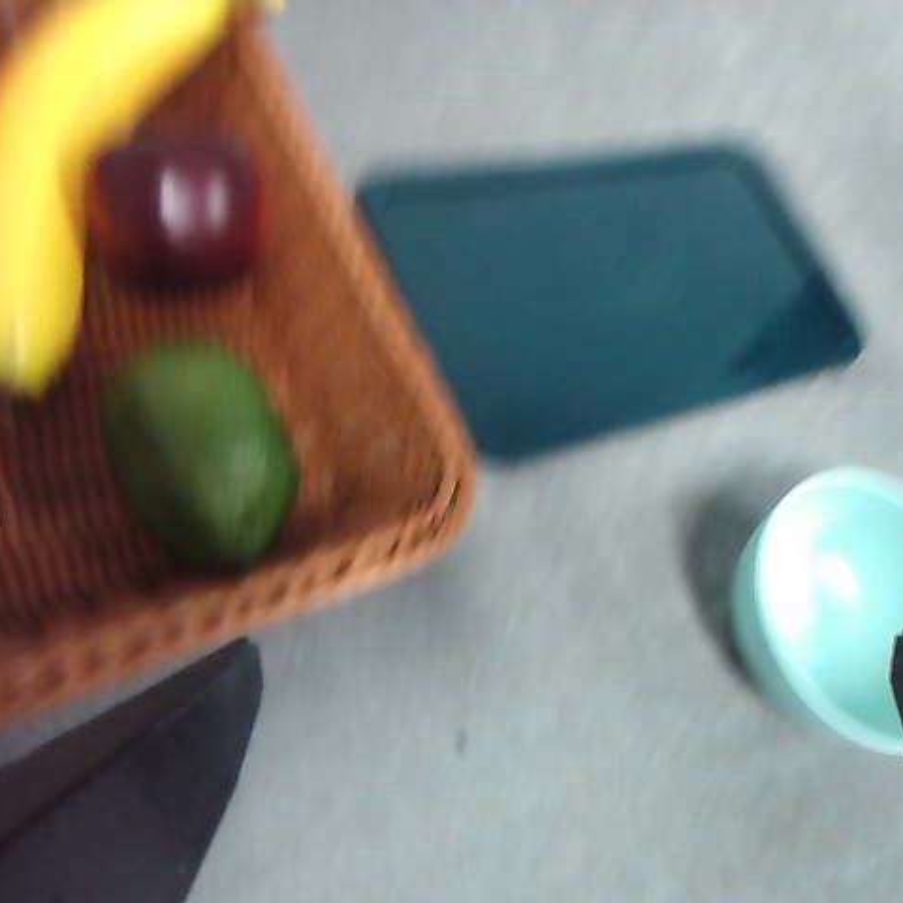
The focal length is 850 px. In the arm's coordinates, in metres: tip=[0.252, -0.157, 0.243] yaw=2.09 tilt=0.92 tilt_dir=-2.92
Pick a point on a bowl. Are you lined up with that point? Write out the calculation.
Bowl: pixel (853, 563)
Going straight down, the gripper lands at: (358, 820)
Offset right in the image ≈ 0.227 m
Offset up in the image ≈ 0.126 m
Image right, in the arm's axes = (cos(yaw), sin(yaw)) = (cos(2.09), sin(2.09)) = (-0.496, 0.868)
Image up, in the arm's axes = (-sin(yaw), cos(yaw)) = (-0.868, -0.496)
Move = offset right × image right + offset up × image up = 0.227 × (-0.496, 0.868) + 0.126 × (-0.868, -0.496) = (-0.222, 0.135) m
Target = tip + move = (0.252, -0.157) + (-0.222, 0.135) = (0.030, -0.022) m
Distance to move = √((-0.222)² + 0.135²) = 0.260 m
Lined up (within 0.02 m)? 0.260 ≥ 0.02, so no
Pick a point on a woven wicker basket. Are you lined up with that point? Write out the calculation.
Woven wicker basket: pixel (74, 601)
Going straight down, the gripper lands at: (358, 820)
Offset right in the image ≈ -0.105 m
Offset up in the image ≈ 0.065 m
Image right, in the arm's axes = (cos(yaw), sin(yaw)) = (cos(2.09), sin(2.09)) = (-0.496, 0.868)
Image up, in the arm's axes = (-sin(yaw), cos(yaw)) = (-0.868, -0.496)
Move = offset right × image right + offset up × image up = -0.105 × (-0.496, 0.868) + 0.065 × (-0.868, -0.496) = (-0.004, -0.123) m
Target = tip + move = (0.252, -0.157) + (-0.004, -0.123) = (0.248, -0.280) m
Distance to move = √((-0.004)² + (-0.123)²) = 0.123 m
Lined up (within 0.02 m)? 0.123 ≥ 0.02, so no
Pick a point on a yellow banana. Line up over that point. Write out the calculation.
Yellow banana: pixel (96, 61)
Going straight down, the gripper lands at: (358, 820)
Offset right in the image ≈ -0.138 m
Offset up in the image ≈ 0.250 m
Image right, in the arm's axes = (cos(yaw), sin(yaw)) = (cos(2.09), sin(2.09)) = (-0.496, 0.868)
Image up, in the arm's axes = (-sin(yaw), cos(yaw)) = (-0.868, -0.496)
Move = offset right × image right + offset up × image up = -0.138 × (-0.496, 0.868) + 0.250 × (-0.868, -0.496) = (-0.149, -0.244) m
Target = tip + move = (0.252, -0.157) + (-0.149, -0.244) = (0.103, -0.401) m
Distance to move = √((-0.149)² + (-0.244)²) = 0.286 m
Lined up before moving (within 0.02 m)? 0.286 ≥ 0.02, so no
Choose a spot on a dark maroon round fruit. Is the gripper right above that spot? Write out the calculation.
Dark maroon round fruit: pixel (175, 205)
Going straight down, the gripper lands at: (358, 820)
Offset right in the image ≈ -0.097 m
Offset up in the image ≈ 0.190 m
Image right, in the arm's axes = (cos(yaw), sin(yaw)) = (cos(2.09), sin(2.09)) = (-0.496, 0.868)
Image up, in the arm's axes = (-sin(yaw), cos(yaw)) = (-0.868, -0.496)
Move = offset right × image right + offset up × image up = -0.097 × (-0.496, 0.868) + 0.190 × (-0.868, -0.496) = (-0.117, -0.178) m
Target = tip + move = (0.252, -0.157) + (-0.117, -0.178) = (0.135, -0.335) m
Distance to move = √((-0.117)² + (-0.178)²) = 0.213 m
Lined up (within 0.02 m)? 0.213 ≥ 0.02, so no
